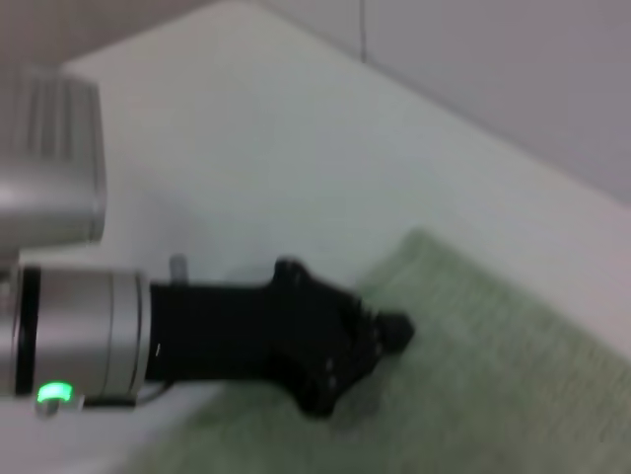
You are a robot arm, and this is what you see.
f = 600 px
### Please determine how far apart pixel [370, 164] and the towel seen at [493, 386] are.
19.8cm.

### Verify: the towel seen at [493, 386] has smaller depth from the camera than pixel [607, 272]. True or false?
True.

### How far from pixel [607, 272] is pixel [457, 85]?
19.0cm.

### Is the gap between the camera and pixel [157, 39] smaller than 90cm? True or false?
True.

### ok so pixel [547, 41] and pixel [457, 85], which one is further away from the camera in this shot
Pixel [457, 85].

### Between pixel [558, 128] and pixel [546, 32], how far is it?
6.8cm.

